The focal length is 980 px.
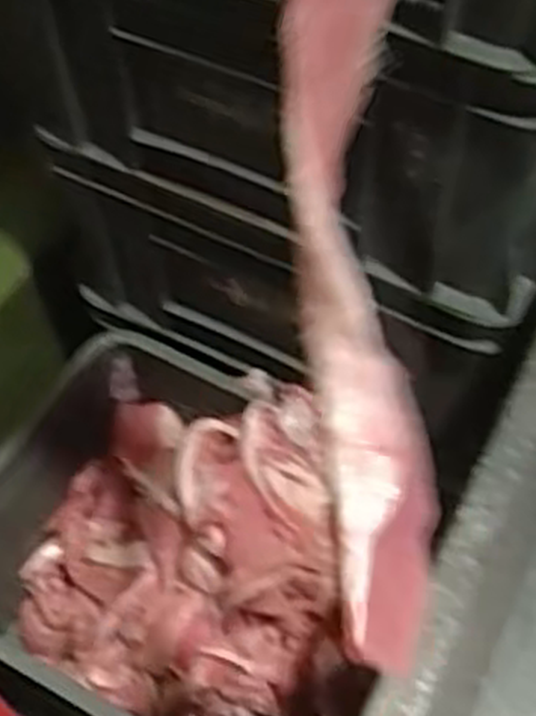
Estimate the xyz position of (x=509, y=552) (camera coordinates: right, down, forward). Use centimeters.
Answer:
(14.2, 11.3, 58.4)

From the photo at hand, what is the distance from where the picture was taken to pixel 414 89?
65.3 centimetres

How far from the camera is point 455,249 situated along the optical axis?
0.784 meters

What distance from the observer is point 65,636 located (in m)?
1.127

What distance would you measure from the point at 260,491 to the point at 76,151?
0.372m

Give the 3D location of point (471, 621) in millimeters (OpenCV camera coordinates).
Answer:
(115, 147, 561)

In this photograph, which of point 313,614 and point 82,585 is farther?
point 82,585

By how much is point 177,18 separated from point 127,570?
60.2 cm

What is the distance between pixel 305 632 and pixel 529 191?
500 mm

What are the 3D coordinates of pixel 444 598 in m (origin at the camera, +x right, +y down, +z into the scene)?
(0.099, 0.134, 0.560)

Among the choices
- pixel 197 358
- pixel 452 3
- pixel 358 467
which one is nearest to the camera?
pixel 358 467

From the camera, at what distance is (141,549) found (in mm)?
1085

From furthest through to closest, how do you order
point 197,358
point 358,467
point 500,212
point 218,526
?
point 197,358 > point 218,526 > point 500,212 > point 358,467

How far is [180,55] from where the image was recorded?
75.3 centimetres

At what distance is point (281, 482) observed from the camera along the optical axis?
3.206ft

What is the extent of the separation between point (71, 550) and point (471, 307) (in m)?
0.571

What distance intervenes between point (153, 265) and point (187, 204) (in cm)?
13.9

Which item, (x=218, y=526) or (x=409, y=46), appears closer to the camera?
(x=409, y=46)

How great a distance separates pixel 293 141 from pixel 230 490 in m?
0.618

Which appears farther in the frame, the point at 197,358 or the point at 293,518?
the point at 197,358

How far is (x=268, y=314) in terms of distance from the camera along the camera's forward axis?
3.254ft

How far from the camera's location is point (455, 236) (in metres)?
0.772

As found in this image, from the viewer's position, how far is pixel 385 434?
42.2cm
